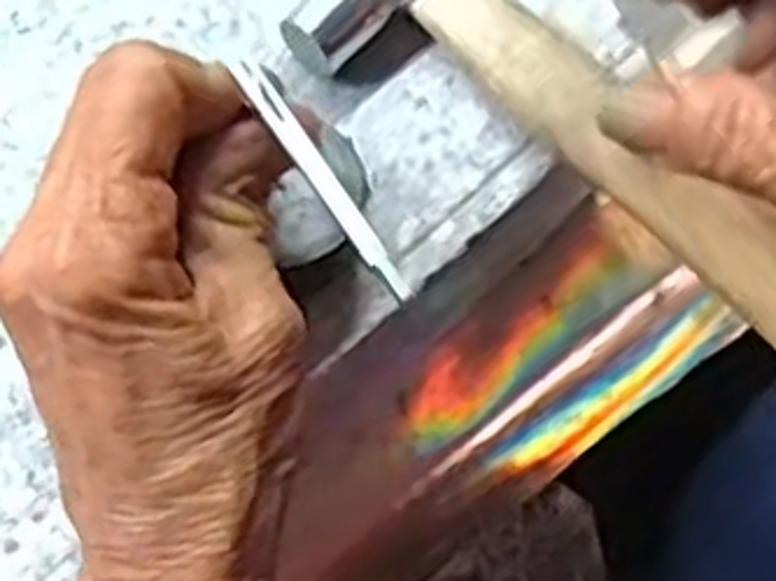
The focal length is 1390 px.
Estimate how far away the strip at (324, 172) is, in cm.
26.4
